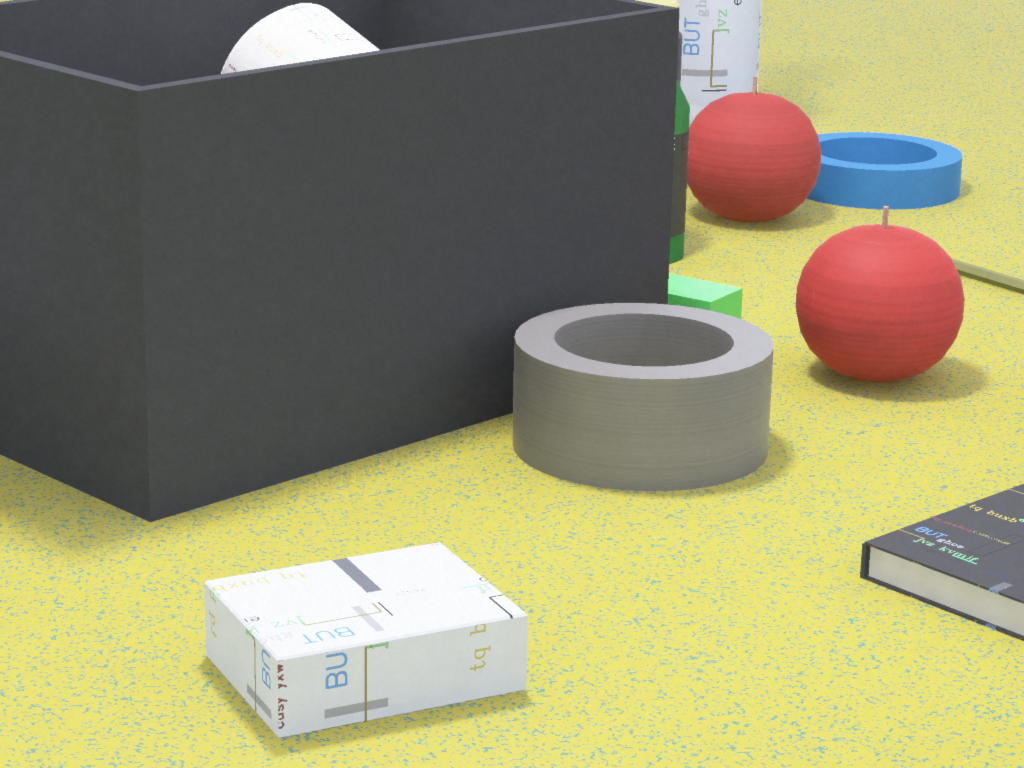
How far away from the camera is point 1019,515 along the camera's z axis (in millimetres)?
926

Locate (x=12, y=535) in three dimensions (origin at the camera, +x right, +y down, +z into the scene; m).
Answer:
(-0.191, 0.058, 0.927)

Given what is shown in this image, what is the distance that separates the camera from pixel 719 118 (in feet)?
4.53

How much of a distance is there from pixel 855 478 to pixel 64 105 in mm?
355

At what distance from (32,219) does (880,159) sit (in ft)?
2.35

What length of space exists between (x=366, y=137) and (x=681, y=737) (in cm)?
31.4

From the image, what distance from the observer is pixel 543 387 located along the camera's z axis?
0.99 metres

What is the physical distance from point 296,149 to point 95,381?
12.0 centimetres

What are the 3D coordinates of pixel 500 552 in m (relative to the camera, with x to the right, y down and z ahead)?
(-0.004, 0.064, 0.920)

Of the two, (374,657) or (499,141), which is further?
(499,141)

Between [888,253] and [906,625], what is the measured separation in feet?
0.91

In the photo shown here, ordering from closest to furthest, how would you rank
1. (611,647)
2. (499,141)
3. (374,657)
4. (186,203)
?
(374,657) < (611,647) < (186,203) < (499,141)

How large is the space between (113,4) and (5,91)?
0.17 m

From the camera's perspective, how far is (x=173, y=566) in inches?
35.45

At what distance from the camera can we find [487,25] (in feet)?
3.85

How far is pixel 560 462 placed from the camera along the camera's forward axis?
3.263 feet

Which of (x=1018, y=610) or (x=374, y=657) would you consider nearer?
(x=374, y=657)

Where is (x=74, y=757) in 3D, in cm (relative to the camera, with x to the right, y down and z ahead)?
(-13.6, 11.6, 75.3)

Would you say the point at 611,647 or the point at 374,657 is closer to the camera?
the point at 374,657

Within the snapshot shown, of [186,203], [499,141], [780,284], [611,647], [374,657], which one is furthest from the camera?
[780,284]

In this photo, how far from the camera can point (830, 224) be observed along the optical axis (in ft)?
4.62

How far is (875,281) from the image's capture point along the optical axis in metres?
1.09

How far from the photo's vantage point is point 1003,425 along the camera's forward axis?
42.21 inches
